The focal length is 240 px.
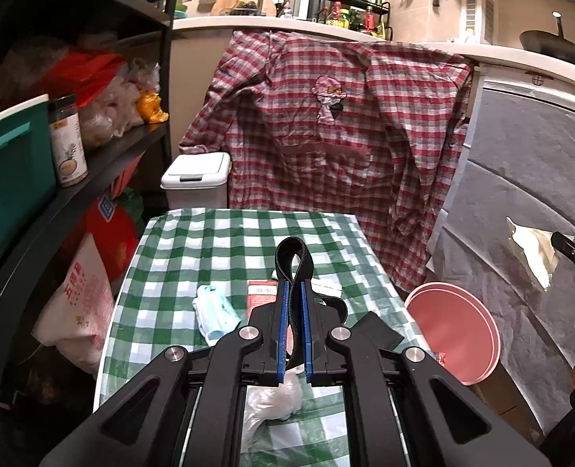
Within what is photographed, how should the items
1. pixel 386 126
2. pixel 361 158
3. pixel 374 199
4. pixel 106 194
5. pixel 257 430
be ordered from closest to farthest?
1. pixel 257 430
2. pixel 106 194
3. pixel 386 126
4. pixel 361 158
5. pixel 374 199

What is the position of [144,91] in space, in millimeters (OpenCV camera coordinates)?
(-472, -455, 579)

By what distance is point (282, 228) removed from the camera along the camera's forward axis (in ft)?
1.669

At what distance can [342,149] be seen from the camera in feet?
2.263

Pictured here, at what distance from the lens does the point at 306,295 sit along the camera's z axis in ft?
0.337

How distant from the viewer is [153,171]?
752mm

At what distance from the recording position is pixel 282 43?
0.588 meters

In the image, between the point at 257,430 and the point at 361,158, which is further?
the point at 361,158

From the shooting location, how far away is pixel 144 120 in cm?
62.8

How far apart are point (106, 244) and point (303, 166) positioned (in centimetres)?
63.5

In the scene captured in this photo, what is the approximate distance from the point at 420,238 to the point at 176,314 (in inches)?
26.37

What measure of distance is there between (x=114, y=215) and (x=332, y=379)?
0.635 metres

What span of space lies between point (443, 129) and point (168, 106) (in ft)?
2.734

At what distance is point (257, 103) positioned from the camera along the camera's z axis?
0.672 metres

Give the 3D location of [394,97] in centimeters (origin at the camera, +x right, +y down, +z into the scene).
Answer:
(28.1, -35.8, 51.3)

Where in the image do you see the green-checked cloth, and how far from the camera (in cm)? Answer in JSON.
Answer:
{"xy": [201, 237], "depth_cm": 45.4}

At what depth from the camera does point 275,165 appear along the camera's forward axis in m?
0.836

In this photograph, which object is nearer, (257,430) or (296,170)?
(257,430)
